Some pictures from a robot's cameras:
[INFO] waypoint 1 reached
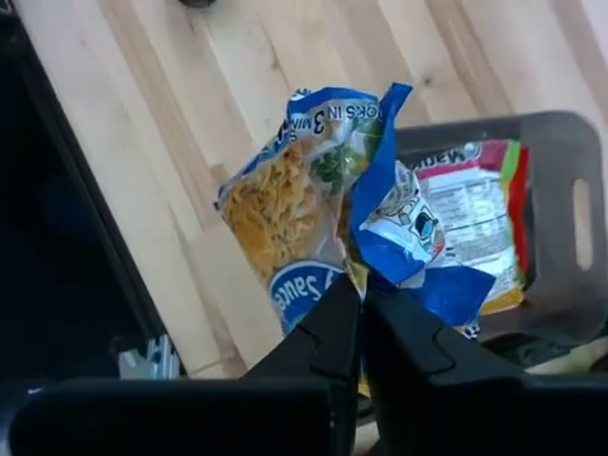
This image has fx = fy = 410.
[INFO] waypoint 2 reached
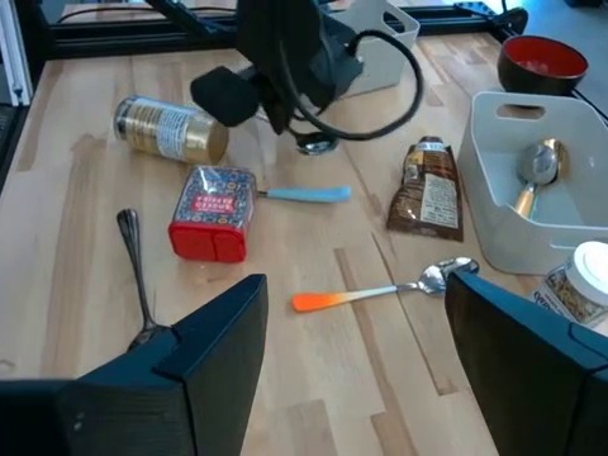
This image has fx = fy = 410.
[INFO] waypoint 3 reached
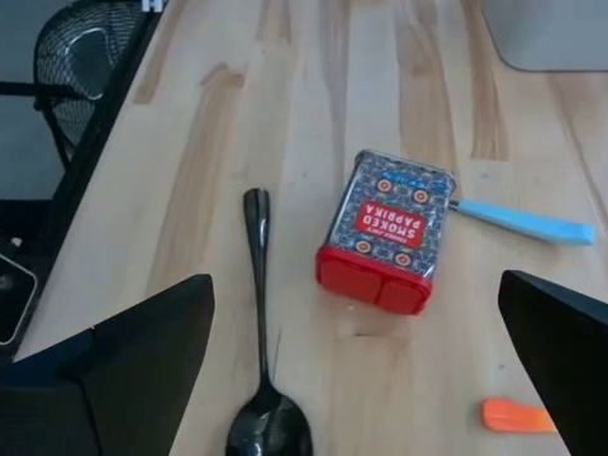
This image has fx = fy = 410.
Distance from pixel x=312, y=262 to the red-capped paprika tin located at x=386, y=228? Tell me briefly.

Just about 62 millimeters.

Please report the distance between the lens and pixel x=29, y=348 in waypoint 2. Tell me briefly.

It's 334 millimeters away.

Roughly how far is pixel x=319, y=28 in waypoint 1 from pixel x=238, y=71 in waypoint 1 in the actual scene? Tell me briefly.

It comes to 73 millimeters.

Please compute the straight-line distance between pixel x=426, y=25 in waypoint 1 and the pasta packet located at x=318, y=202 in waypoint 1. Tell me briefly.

258 millimeters or so.

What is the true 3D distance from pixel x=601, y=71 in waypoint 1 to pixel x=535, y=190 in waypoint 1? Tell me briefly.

Looks like 97 millimeters.

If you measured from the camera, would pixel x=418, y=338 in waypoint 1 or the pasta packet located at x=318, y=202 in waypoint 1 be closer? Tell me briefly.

Pixel x=418, y=338 in waypoint 1, by the look of it.

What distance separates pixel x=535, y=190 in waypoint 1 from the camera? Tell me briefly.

Somewhere near 302 millimeters.

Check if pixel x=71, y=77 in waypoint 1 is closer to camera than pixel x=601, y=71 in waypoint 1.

Nope.

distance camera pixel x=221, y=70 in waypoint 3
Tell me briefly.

I'd say 368 millimeters.

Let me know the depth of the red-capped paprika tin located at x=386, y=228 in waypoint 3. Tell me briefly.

Somewhere near 232 millimeters.

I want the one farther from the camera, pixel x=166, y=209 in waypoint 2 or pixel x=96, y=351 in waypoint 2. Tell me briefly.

Pixel x=166, y=209 in waypoint 2, I'd say.

